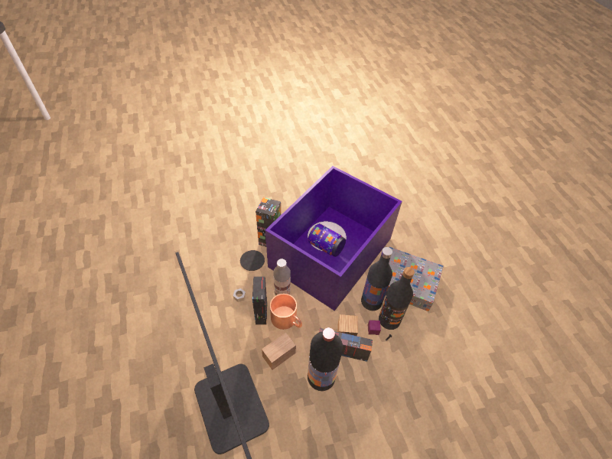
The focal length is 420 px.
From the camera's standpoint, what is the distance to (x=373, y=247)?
1469 millimetres

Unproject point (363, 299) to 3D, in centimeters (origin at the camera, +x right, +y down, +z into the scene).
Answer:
(19.9, 24.1, 144.0)

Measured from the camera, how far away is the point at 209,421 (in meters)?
1.202

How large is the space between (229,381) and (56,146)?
4.664 feet

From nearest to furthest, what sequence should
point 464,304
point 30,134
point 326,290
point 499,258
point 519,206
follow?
1. point 326,290
2. point 464,304
3. point 499,258
4. point 519,206
5. point 30,134

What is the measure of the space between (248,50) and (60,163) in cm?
128.1

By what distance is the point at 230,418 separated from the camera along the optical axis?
1.209 metres

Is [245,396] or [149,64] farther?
[149,64]

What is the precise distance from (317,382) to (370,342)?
8.04 inches

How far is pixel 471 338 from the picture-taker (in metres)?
1.402

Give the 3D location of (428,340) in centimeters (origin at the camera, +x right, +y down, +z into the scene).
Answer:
(40.9, 37.1, 139.2)

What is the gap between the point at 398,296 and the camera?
1260 mm

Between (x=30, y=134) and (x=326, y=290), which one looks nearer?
(x=326, y=290)

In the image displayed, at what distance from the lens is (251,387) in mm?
1267

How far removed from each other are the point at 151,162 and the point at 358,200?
0.965 m

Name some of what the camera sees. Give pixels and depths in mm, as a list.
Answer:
- bottle (397, 301): 1269 mm
- cube (374, 327): 1376 mm
- jar (327, 239): 1520 mm

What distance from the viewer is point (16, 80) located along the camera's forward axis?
226.4 centimetres

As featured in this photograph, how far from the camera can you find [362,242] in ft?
5.382
